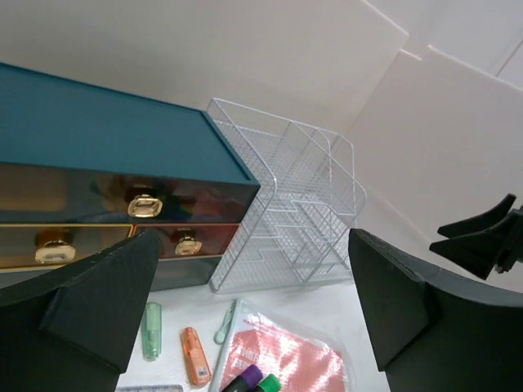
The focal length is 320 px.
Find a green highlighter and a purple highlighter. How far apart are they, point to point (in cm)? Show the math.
Green highlighter: pixel (151, 322), depth: about 46.4 cm
Purple highlighter: pixel (251, 376), depth: about 46.6 cm
Offset in the image plane: about 16.5 cm
Depth offset = 46.6 - 46.4 = 0.2 cm
Total distance = sqrt(offset in the image plane^2 + depth offset^2) = sqrt(16.5^2 + 0.2^2) = 16.5 cm
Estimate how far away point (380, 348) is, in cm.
11.0
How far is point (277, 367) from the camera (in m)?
0.51
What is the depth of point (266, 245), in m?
0.76
